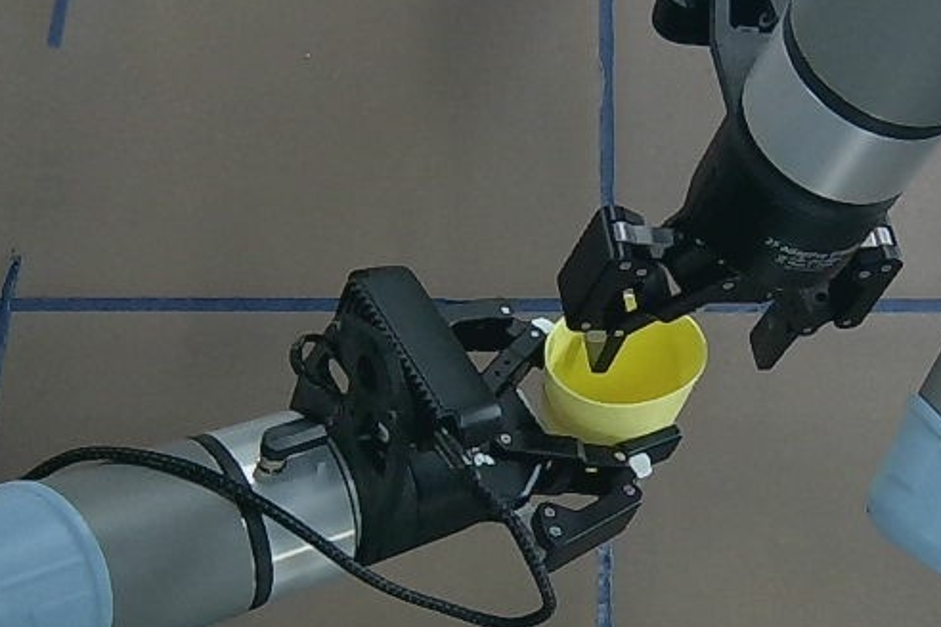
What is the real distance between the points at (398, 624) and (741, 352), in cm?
28.4
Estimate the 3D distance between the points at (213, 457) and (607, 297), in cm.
17.7
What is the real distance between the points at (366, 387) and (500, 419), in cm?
10.1
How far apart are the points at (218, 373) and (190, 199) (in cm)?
13.7
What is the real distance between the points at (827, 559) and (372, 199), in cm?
39.9
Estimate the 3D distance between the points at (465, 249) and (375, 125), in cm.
11.8
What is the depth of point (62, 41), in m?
0.971
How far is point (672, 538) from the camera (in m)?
0.841
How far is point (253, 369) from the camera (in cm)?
87.8
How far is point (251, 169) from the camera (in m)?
0.934
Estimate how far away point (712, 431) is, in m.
0.866
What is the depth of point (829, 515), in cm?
85.1
